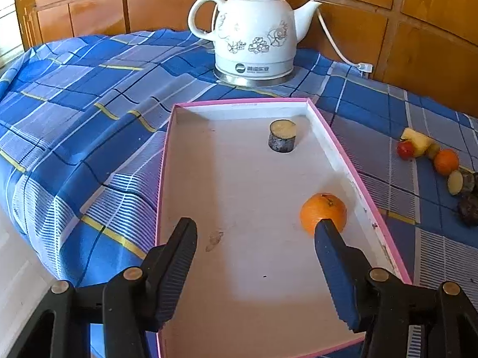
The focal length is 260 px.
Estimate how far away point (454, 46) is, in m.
0.406
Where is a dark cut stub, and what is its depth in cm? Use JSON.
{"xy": [282, 135], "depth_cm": 29.6}
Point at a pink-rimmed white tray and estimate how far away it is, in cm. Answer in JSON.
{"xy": [358, 186], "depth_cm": 23.9}
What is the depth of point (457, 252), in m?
0.209
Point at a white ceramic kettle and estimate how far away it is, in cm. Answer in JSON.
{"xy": [257, 34], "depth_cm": 38.0}
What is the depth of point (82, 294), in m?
0.063
